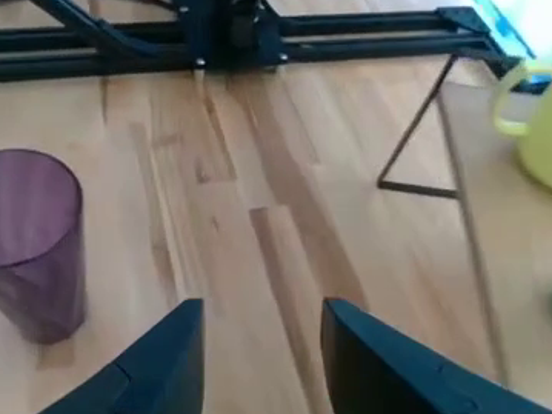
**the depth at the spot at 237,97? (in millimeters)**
615 millimeters

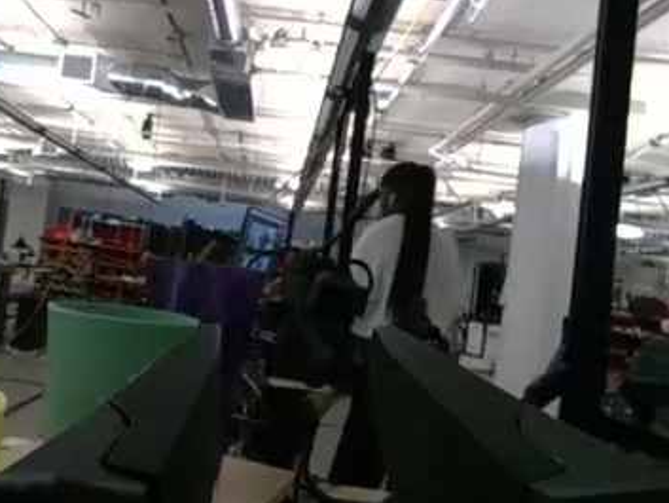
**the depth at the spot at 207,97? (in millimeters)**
5082 millimeters

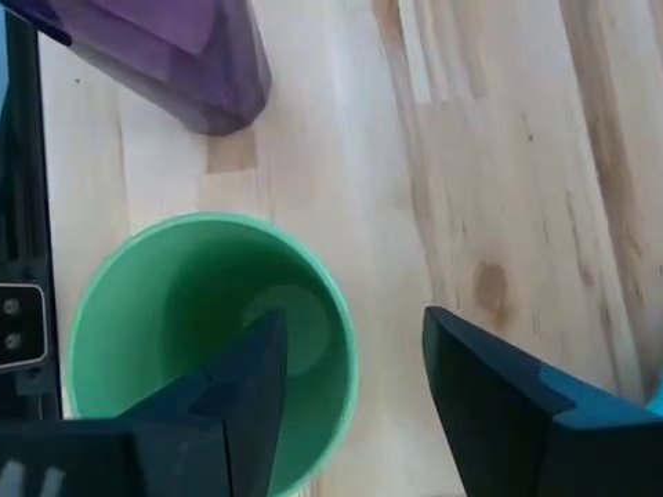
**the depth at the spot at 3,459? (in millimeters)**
34 millimeters

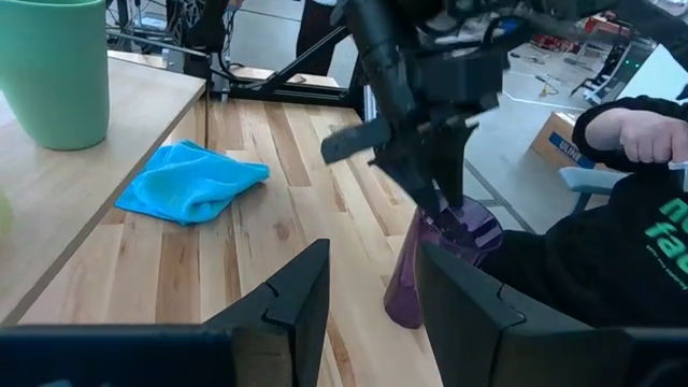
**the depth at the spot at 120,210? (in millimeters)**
453 millimeters

